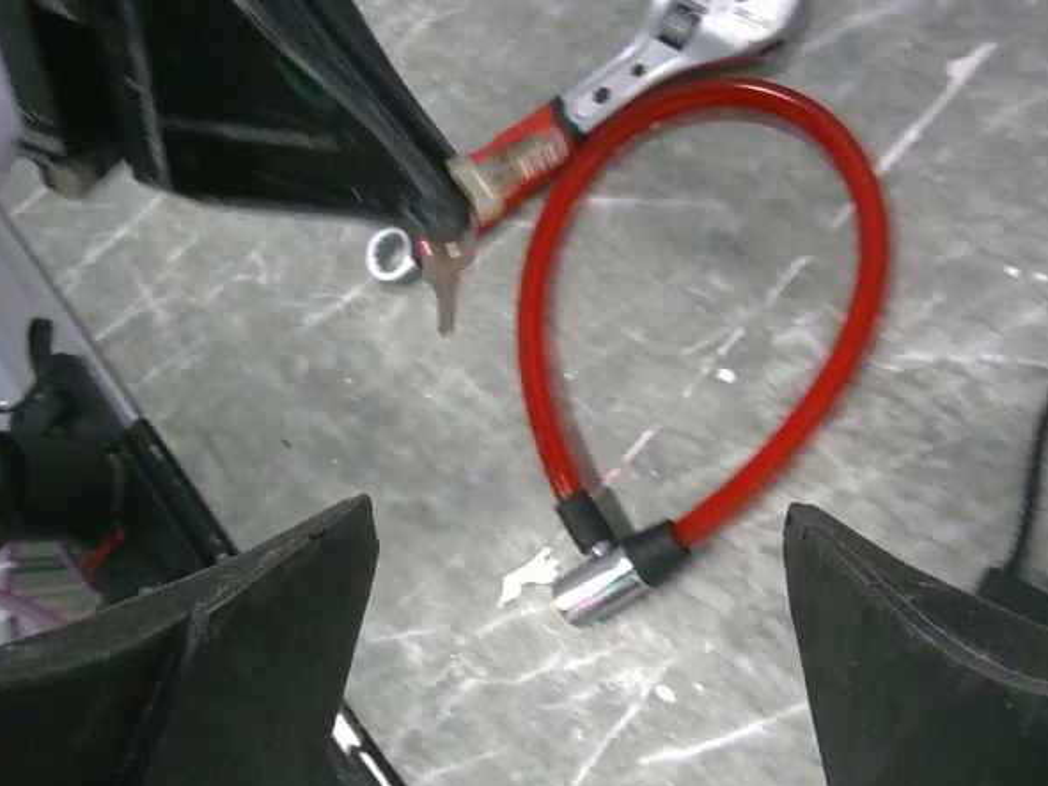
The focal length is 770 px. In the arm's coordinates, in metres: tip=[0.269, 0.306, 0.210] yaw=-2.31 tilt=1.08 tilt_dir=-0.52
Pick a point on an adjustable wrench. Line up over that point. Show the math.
Adjustable wrench: pixel (688, 36)
Spot straight below the gripper: (768, 535)
Error right in the picture ≈ -0.026 m
Error up in the picture ≈ 0.229 m
Picture right, in the arm's axes = (cos(yaw), sin(yaw)) = (cos(-2.31), sin(-2.31)) = (-0.674, -0.739)
Picture up, in the arm's axes = (-sin(yaw), cos(yaw)) = (0.739, -0.674)
Move = error right × picture right + error up × picture up = -0.026 × (-0.674, -0.739) + 0.229 × (0.739, -0.674) = (0.187, -0.135) m
Target = tip + move = (0.269, 0.306) + (0.187, -0.135) = (0.456, 0.171) m
Distance to move = √(0.187² + (-0.135)²) = 0.231 m
Already lined up (within 0.02 m)? 0.231 ≥ 0.02, so no
